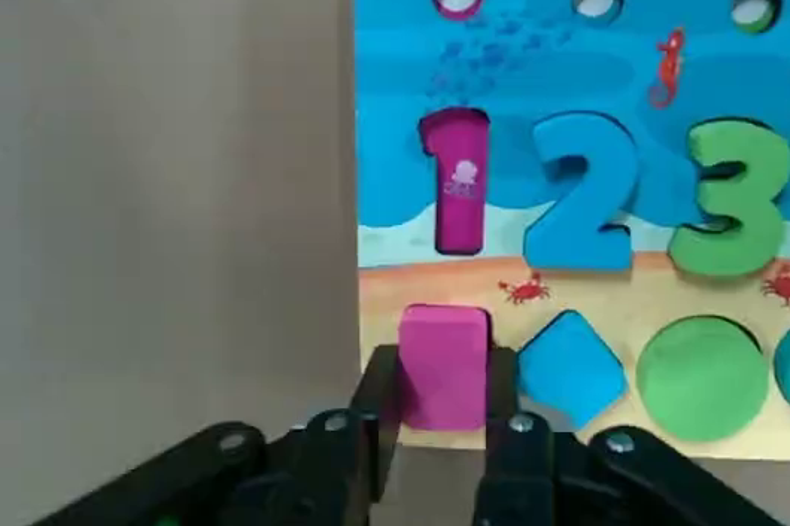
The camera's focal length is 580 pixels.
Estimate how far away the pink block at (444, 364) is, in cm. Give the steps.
True size: about 3.4 cm
Edge pixels: (444, 306), (444, 431)
Size in pixels = 431 - 306 = 125 px
Depth = focal length * true size / size in pixels = 580 * 3.4 / 125 = 15.8 cm
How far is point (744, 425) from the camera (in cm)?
15.5
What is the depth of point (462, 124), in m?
0.142
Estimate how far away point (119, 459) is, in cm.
17.3
